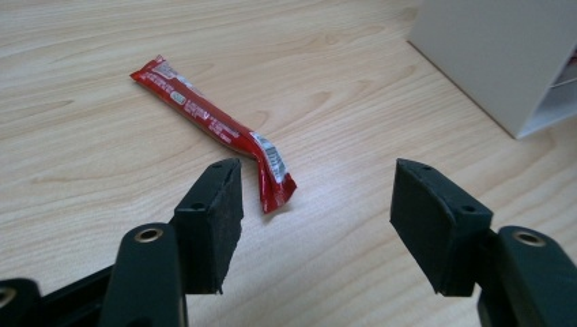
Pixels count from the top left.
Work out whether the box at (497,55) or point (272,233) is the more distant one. The box at (497,55).
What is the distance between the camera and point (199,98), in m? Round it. 0.19 m.
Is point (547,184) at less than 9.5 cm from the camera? No.
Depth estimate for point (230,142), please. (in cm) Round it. 18 cm.
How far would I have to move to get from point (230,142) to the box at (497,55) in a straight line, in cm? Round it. 19 cm.
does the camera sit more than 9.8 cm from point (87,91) Yes.
